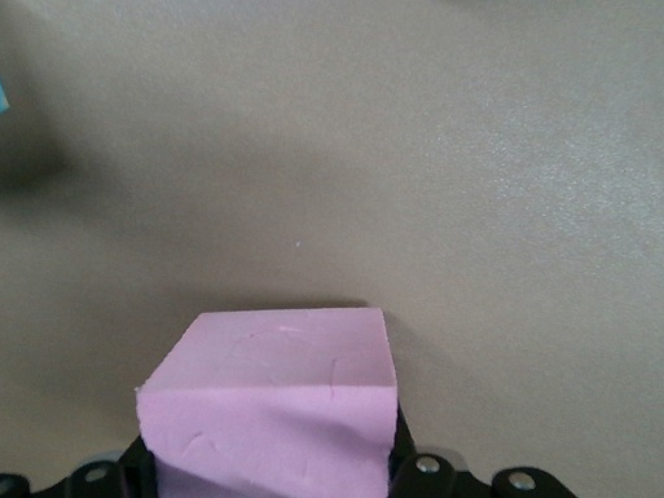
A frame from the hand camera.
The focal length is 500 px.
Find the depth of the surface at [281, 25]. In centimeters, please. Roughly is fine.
17 centimeters
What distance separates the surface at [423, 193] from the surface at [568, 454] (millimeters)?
112 millimeters
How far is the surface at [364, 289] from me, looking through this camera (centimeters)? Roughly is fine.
18 centimeters
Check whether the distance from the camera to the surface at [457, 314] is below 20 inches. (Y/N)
Y
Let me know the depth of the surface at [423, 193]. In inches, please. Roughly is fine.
7 inches
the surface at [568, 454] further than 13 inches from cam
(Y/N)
N
